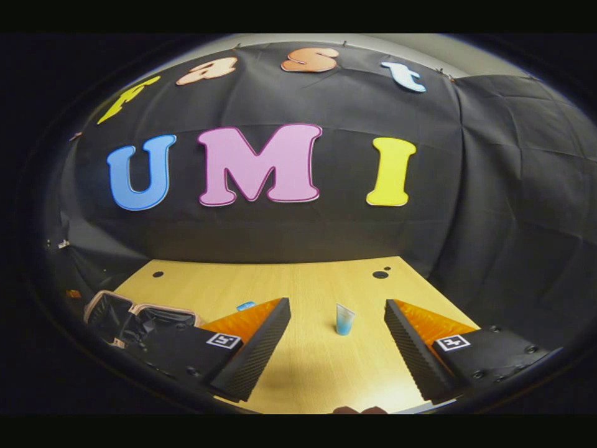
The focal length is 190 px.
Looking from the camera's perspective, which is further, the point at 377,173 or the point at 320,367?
the point at 377,173

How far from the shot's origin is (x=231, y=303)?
497 mm

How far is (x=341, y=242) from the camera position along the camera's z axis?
0.66 metres

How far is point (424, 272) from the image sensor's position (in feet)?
2.51

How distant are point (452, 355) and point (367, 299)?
496 mm

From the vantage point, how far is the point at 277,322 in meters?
0.11

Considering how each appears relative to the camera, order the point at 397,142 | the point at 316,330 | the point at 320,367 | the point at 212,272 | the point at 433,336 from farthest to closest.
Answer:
the point at 212,272, the point at 397,142, the point at 316,330, the point at 320,367, the point at 433,336

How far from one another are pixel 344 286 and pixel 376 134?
1.873 ft

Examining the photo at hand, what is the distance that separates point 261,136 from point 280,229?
0.35 m

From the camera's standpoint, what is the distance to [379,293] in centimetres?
49.7

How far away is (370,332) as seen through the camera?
0.35 metres

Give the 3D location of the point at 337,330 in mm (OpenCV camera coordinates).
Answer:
(78, 274, 355)

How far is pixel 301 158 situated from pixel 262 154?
118mm

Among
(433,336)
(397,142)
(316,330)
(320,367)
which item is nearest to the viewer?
(433,336)

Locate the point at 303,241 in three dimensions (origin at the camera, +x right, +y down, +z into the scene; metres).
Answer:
(0.018, 0.069, 0.647)

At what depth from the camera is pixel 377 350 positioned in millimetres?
287

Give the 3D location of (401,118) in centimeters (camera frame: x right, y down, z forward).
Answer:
(32.6, -43.6, 47.4)

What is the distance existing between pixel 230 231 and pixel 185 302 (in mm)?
331

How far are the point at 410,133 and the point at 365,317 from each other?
2.270ft

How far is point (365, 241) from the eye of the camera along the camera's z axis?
665mm

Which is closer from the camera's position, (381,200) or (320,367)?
(320,367)

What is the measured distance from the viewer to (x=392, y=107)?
456 mm
